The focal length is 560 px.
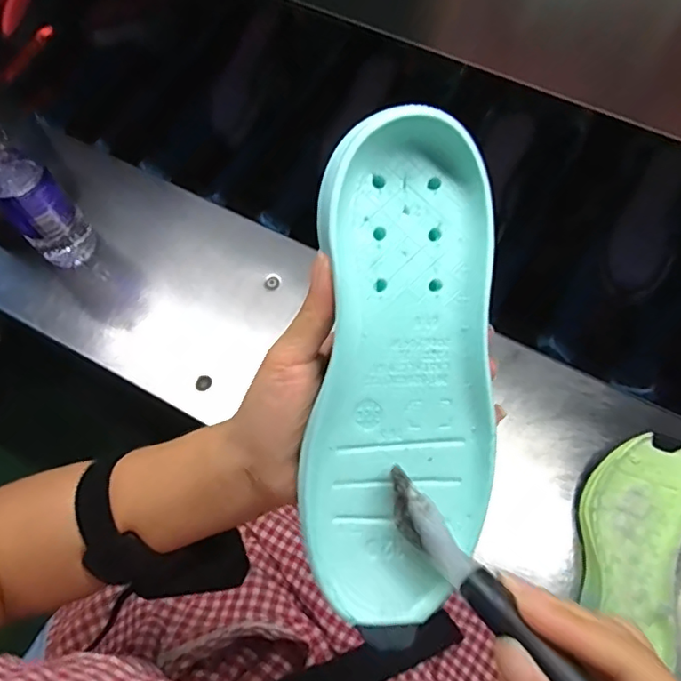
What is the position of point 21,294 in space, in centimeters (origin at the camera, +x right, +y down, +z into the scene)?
(-37.3, -5.4, 65.4)

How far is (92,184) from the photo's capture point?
0.716 meters

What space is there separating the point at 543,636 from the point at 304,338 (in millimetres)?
146

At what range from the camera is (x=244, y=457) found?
265mm

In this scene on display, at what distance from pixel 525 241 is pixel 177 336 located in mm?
450

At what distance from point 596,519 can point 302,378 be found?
0.393 m

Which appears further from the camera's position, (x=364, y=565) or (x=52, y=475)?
(x=52, y=475)

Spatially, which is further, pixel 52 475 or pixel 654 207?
pixel 654 207

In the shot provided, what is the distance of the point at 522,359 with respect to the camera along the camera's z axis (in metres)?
0.595

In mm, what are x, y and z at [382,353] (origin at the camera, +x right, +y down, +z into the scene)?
(19, 6, 253)

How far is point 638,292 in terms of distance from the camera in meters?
0.655

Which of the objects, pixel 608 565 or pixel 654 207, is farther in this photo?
pixel 654 207

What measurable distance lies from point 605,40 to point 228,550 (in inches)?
23.41

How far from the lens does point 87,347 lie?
62.8 cm

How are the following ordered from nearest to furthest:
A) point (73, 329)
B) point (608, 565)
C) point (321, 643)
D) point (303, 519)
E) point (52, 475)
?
1. point (303, 519)
2. point (52, 475)
3. point (321, 643)
4. point (608, 565)
5. point (73, 329)

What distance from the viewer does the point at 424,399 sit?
0.850ft

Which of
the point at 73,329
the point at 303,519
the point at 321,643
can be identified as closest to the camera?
the point at 303,519

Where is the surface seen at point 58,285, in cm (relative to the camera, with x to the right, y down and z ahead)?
(-33.2, -6.4, 65.7)

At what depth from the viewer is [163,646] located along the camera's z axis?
433 millimetres

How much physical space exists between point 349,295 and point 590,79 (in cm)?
51.1

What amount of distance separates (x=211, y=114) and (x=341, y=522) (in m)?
0.702

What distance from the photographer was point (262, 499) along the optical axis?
0.273m

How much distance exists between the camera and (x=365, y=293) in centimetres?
24.9
